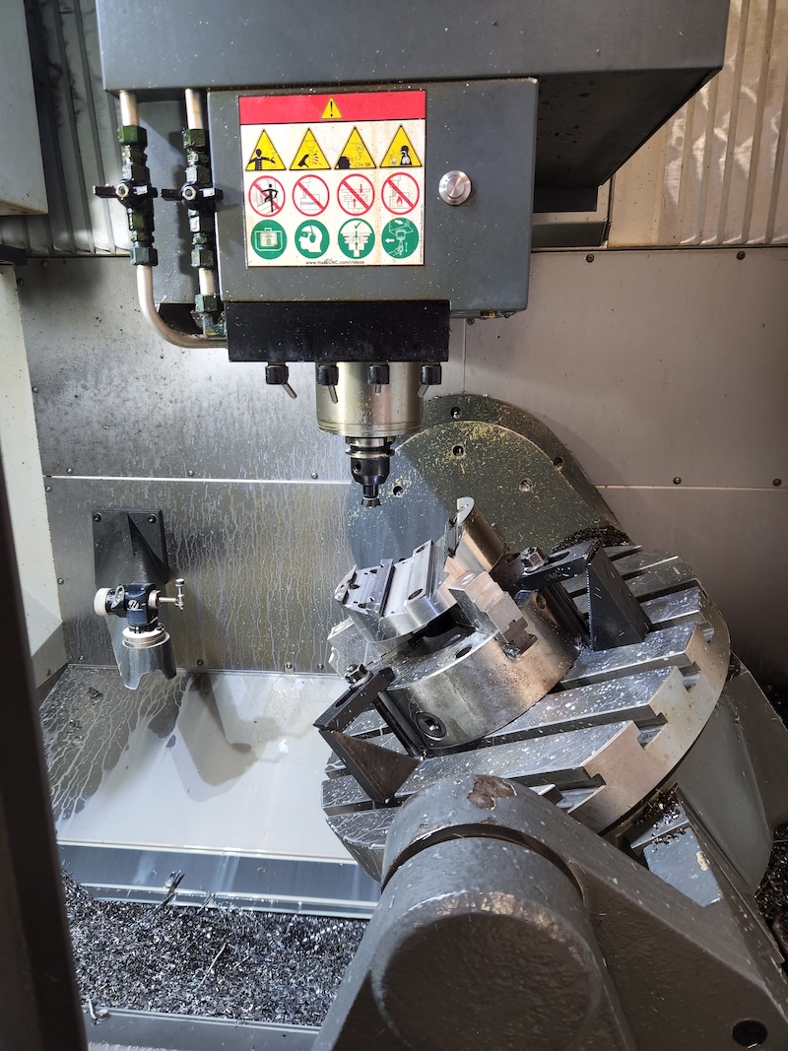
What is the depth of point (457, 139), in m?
0.72
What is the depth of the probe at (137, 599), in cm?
116.1
